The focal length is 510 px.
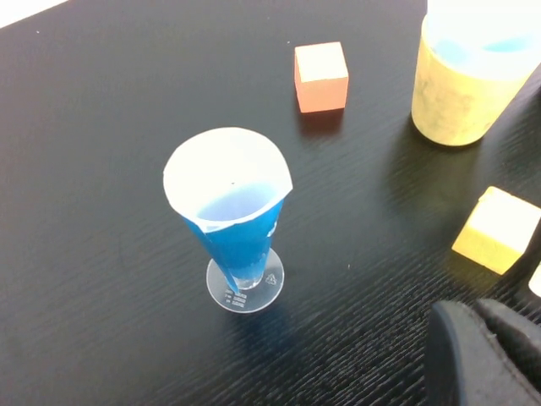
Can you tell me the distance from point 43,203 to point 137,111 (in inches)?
4.24

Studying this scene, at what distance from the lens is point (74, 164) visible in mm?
404

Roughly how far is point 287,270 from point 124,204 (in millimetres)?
133

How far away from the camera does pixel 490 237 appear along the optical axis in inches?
12.71

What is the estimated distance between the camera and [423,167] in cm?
39.5

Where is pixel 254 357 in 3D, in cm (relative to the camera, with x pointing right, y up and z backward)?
(-1.1, -9.3, -32.0)

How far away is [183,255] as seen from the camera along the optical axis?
0.360 metres

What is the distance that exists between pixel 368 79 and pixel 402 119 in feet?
0.172

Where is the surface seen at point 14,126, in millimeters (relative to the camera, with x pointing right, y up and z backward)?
(-212, 67, -427)

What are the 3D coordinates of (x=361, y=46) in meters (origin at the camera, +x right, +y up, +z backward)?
(0.081, 0.146, -0.470)

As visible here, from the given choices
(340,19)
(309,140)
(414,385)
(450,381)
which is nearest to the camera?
(450,381)

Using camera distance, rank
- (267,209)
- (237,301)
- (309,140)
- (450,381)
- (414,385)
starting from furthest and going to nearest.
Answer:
(309,140) → (237,301) → (414,385) → (267,209) → (450,381)

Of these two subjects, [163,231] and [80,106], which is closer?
[163,231]

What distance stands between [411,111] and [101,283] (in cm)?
27.6

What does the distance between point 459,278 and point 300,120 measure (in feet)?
0.576

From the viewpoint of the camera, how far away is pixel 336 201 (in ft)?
1.249

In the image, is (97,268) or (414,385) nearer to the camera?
(414,385)

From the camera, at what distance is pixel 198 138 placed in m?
0.250

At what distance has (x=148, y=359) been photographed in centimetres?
32.1

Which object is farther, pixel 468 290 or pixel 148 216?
pixel 148 216

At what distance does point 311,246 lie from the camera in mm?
361

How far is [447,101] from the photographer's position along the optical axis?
13.94 inches

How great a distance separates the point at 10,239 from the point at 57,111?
0.403 feet
